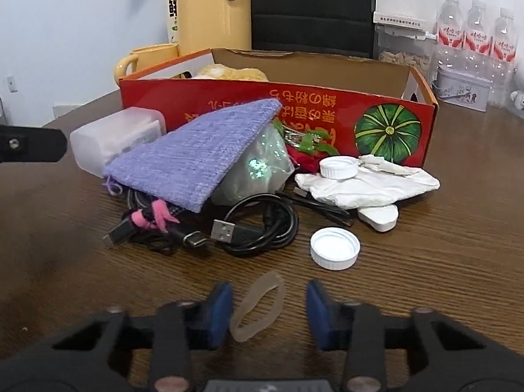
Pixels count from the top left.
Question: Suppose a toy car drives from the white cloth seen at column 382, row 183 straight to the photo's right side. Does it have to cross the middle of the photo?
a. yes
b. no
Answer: b

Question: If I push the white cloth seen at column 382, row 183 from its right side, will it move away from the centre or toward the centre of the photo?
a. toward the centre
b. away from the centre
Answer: a

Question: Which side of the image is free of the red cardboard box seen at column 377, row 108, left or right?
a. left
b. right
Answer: a

